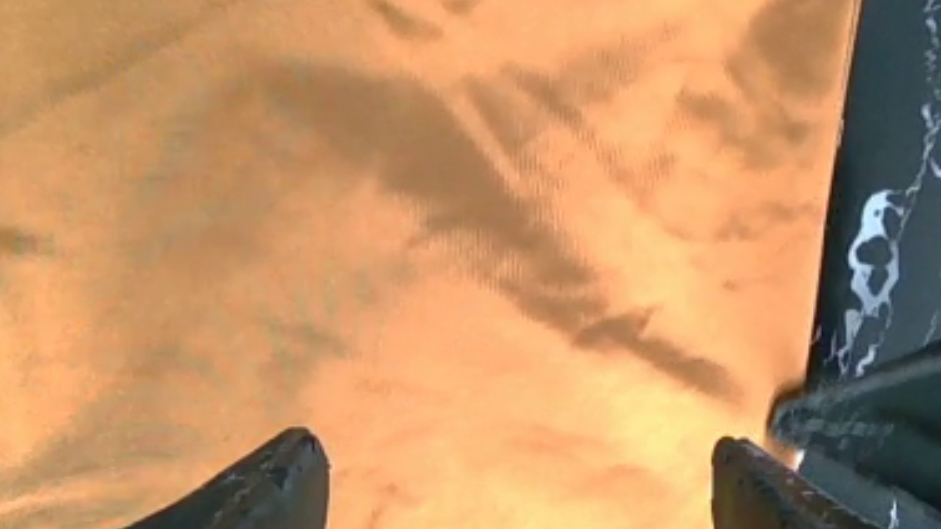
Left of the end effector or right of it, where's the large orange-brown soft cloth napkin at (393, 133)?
Left.
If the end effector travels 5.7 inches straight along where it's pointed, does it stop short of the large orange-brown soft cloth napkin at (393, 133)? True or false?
False.
